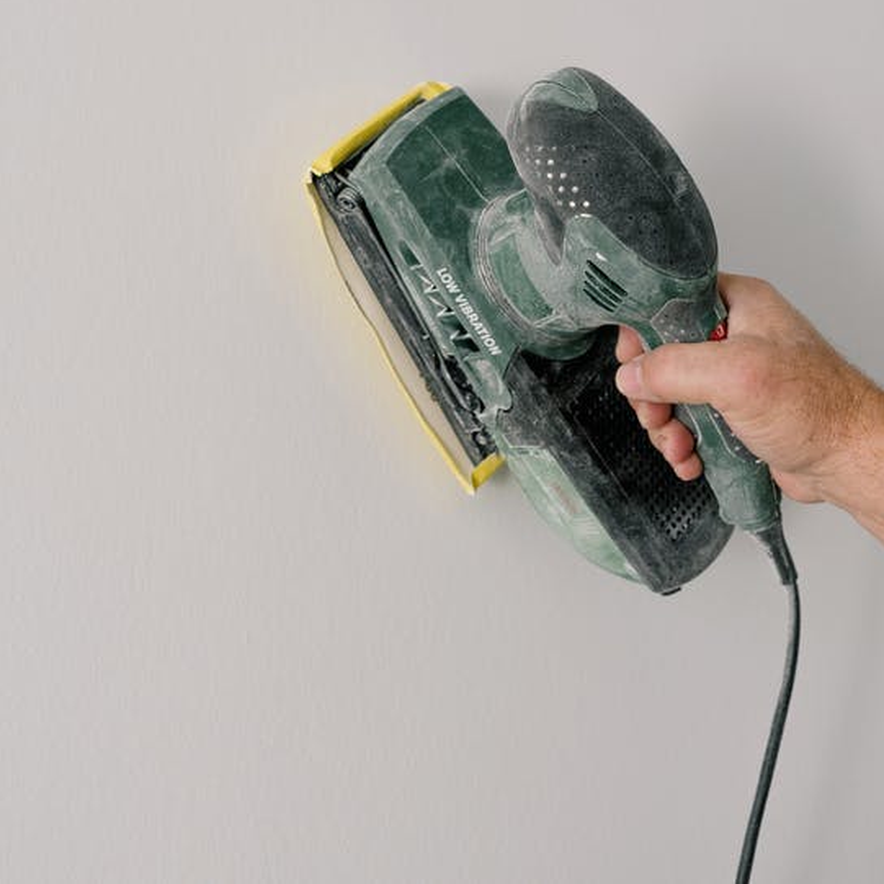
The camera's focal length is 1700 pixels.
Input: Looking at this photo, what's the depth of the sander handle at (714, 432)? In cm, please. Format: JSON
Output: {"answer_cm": 80}
